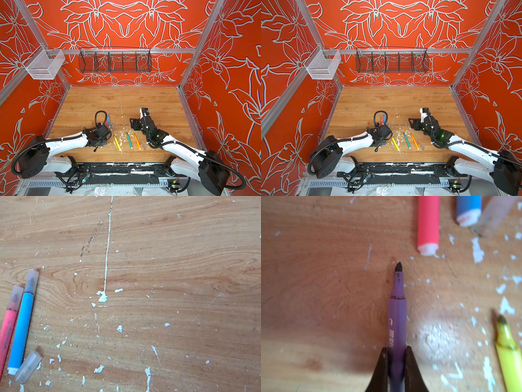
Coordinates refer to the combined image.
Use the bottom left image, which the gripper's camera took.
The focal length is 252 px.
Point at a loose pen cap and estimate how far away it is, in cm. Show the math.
Location: (29, 366)
Edges: (17, 382), (38, 353)
Span in the image = √((38 − 17)² + (382 − 353)²) = 36 px
Real span ≈ 4.0 cm
Depth = focal length × real span ÷ span in the image = 252 × 4.0 ÷ 36 = 28.0 cm
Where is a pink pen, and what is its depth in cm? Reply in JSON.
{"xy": [2, 342], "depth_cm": 33.1}
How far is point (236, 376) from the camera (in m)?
0.203
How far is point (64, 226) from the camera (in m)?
0.395
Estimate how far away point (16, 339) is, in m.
0.319
